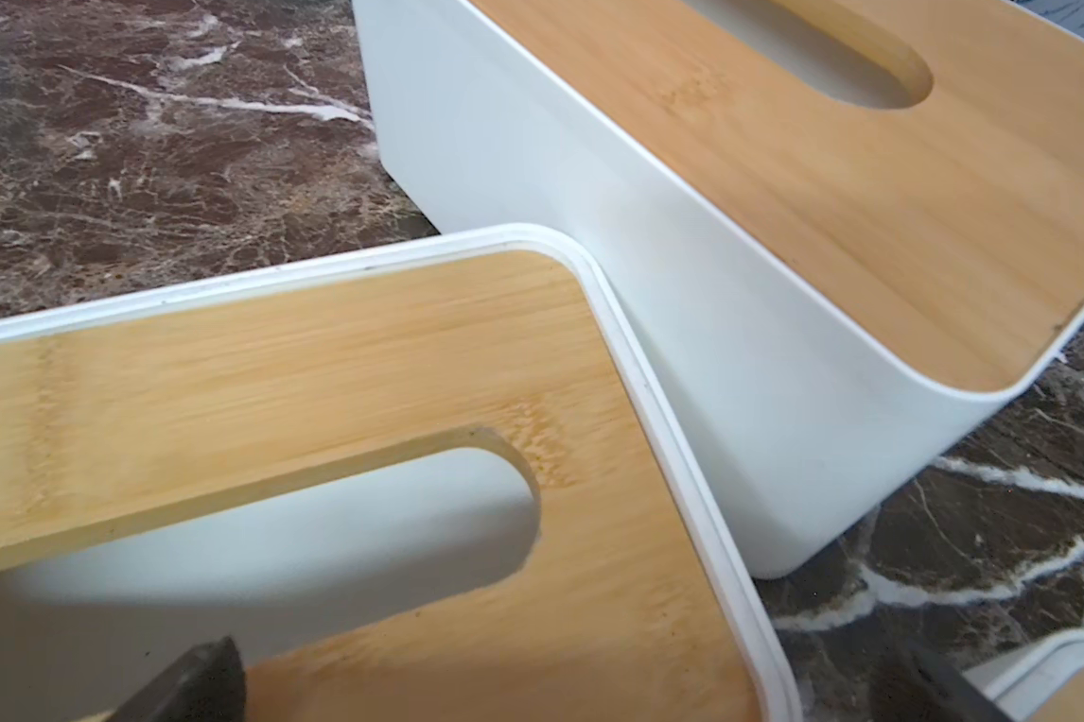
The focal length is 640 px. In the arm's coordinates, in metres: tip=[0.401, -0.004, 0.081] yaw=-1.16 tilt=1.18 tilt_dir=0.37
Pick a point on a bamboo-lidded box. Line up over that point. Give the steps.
Bamboo-lidded box: at (241, 464)
Spot straight below the gripper: (550, 690)
Offset right in the picture ≈ -0.059 m
Offset up in the picture ≈ 0.033 m
Picture right, in the arm's axes = (cos(yaw), sin(yaw)) = (cos(-1.16), sin(-1.16)) = (0.399, -0.917)
Picture up, in the arm's axes = (-sin(yaw), cos(yaw)) = (0.917, 0.399)
Move = offset right × picture right + offset up × picture up = -0.059 × (0.399, -0.917) + 0.033 × (0.917, 0.399) = (0.007, 0.067) m
Target = tip + move = (0.401, -0.004) + (0.007, 0.067) = (0.408, 0.063) m
Distance to move = √(0.007² + 0.067²) = 0.067 m
Lined up before the move (within 0.02 m)? 0.067 ≥ 0.02, so no
